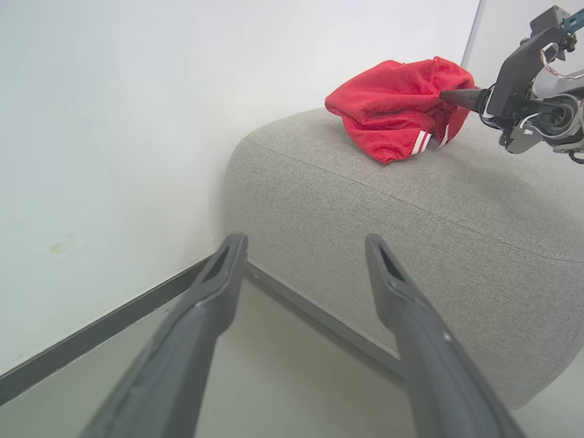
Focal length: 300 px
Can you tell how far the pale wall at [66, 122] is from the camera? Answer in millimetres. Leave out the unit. 370
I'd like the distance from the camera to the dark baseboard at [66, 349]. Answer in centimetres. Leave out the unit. 47.9
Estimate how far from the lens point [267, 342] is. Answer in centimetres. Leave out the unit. 54.9
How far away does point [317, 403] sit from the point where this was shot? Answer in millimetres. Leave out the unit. 462
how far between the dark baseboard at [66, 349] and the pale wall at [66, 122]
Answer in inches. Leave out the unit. 14.3
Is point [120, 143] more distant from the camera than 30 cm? yes
